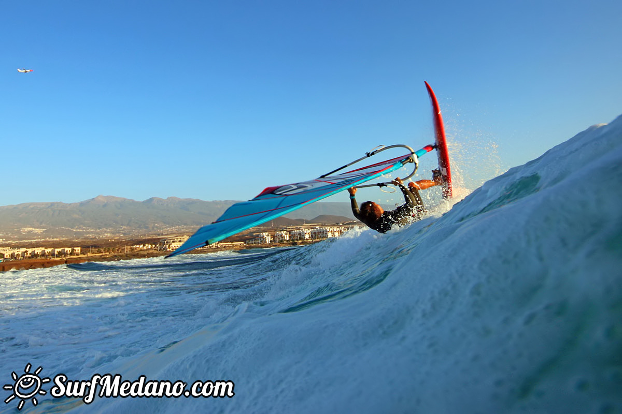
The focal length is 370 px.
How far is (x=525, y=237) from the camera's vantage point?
4.63ft

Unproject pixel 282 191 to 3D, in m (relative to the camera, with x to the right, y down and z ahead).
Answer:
(-0.53, -0.29, 6.96)

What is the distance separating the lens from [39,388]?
3.19 metres

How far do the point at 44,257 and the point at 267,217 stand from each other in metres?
48.3

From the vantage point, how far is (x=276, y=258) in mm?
16781

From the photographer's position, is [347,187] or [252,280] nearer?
[347,187]

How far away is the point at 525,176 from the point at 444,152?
228 inches

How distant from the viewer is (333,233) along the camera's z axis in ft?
78.7

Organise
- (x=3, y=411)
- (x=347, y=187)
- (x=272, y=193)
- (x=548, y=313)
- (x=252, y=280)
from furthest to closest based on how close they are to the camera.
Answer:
(x=252, y=280)
(x=272, y=193)
(x=347, y=187)
(x=3, y=411)
(x=548, y=313)

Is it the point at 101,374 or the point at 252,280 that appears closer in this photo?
the point at 101,374

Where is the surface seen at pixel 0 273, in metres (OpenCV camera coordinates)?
(-15.27, 3.28, 18.12)

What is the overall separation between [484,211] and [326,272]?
4059 mm

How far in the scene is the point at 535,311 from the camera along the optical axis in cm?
119

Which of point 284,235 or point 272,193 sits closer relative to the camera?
point 272,193

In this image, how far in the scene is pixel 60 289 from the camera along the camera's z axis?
10258mm

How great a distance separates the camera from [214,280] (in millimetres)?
10727

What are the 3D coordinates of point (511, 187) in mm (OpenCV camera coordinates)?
(1782, -172, 3268)

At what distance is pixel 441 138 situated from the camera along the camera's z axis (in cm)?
863

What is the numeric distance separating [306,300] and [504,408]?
2.78 meters

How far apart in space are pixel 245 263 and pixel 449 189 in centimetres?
1073

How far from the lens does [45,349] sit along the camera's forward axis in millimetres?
4469

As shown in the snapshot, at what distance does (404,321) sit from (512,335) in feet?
1.59

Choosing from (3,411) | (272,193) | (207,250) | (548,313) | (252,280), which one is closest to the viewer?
(548,313)
